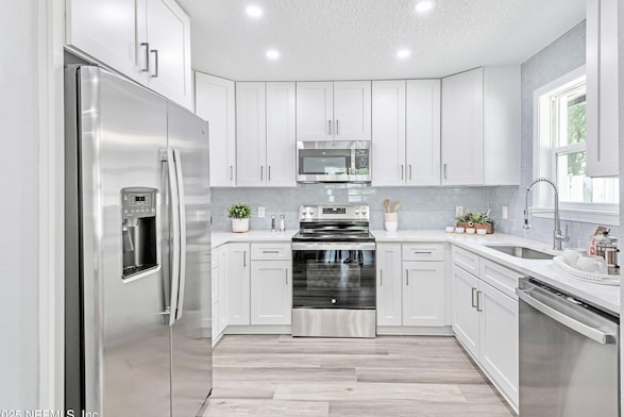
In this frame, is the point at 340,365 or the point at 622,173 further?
the point at 340,365

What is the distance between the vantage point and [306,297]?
3.30 metres

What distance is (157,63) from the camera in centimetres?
185

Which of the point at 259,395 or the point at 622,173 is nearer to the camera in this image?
the point at 622,173

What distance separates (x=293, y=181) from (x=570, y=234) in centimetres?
235

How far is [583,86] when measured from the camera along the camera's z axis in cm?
246

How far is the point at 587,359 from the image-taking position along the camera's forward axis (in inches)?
53.1

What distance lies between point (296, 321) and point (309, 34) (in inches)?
93.1

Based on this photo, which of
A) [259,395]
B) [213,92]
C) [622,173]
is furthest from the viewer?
[213,92]

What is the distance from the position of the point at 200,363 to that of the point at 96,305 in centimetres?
99

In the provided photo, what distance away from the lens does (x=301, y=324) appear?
3.30 metres

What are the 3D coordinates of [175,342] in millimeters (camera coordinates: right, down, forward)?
(-642, 631, 1751)

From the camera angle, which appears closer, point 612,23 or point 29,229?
point 29,229

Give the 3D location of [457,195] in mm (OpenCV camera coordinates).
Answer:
(1552, -142, 3842)

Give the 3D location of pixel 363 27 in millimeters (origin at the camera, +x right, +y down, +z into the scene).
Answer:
(346, -1223, 2453)

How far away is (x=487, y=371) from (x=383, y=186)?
192 cm

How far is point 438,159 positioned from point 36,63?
3199mm

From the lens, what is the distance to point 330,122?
363 cm

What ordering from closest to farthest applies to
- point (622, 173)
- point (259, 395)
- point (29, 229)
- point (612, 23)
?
point (622, 173), point (29, 229), point (612, 23), point (259, 395)

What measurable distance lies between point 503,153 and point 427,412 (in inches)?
88.5

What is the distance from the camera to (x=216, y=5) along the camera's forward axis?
7.20 feet

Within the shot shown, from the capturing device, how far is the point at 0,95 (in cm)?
103

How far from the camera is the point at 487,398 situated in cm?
224
